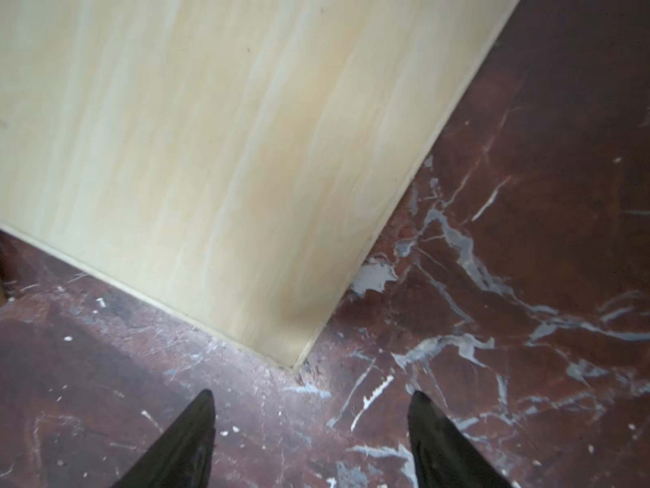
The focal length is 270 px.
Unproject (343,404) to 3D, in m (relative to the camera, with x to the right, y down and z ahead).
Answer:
(0.008, 0.069, 0.127)

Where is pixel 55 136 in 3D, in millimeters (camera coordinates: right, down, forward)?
(-92, -34, 88)

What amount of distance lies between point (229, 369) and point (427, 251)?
101 millimetres

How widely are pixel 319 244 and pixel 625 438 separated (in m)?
0.16

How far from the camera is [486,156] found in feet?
0.36

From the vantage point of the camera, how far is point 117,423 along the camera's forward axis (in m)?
0.13

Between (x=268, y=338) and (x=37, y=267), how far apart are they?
0.11 m

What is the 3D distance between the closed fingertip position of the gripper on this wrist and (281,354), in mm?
25

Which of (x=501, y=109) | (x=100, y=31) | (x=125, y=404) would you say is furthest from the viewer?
(x=125, y=404)

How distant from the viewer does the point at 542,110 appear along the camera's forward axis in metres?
0.11

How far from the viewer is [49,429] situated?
0.13 meters

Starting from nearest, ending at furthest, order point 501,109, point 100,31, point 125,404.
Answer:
1. point 100,31
2. point 501,109
3. point 125,404

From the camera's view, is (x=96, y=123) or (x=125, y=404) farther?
(x=125, y=404)

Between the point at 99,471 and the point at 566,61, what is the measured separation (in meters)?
0.27

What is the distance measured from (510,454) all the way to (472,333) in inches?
2.35

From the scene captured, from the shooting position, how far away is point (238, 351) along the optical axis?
0.12 m

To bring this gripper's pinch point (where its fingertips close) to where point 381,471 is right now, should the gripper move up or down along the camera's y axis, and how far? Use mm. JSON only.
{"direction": "down", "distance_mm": 50}

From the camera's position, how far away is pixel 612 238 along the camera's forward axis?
0.11 m

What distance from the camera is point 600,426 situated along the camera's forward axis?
5.02 inches

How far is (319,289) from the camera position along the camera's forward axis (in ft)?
0.36

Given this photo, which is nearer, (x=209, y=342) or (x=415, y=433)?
(x=415, y=433)

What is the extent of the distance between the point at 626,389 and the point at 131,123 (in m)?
0.22

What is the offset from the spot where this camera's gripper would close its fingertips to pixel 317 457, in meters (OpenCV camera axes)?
(0.001, 0.045, 0.037)

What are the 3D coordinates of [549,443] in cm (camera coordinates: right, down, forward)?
(10.1, 8.4, 12.9)

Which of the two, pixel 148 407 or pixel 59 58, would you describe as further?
pixel 148 407

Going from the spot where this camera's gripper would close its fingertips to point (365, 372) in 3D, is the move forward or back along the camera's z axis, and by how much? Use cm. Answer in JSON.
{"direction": "forward", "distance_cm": 2.9}

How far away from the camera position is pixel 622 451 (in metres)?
0.13
